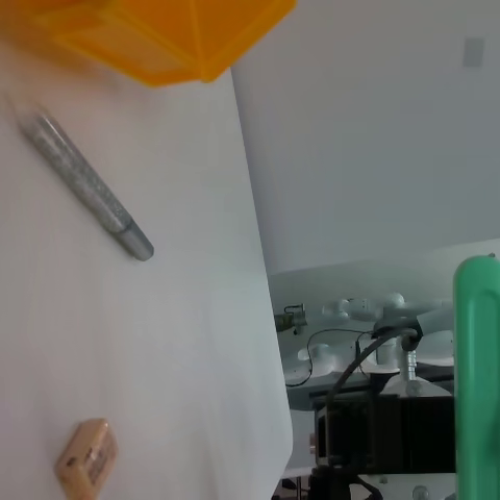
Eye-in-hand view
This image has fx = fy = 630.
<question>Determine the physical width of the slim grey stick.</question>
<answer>1.6 cm</answer>
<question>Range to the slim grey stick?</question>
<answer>32.5 cm</answer>
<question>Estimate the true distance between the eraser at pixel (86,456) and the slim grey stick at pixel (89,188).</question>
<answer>13.1 cm</answer>
